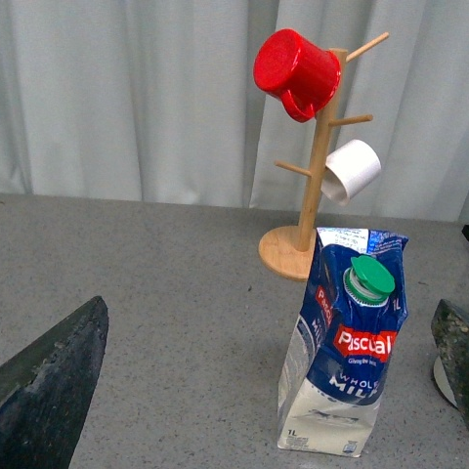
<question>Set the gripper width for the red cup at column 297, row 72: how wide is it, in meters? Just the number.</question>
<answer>0.065</answer>
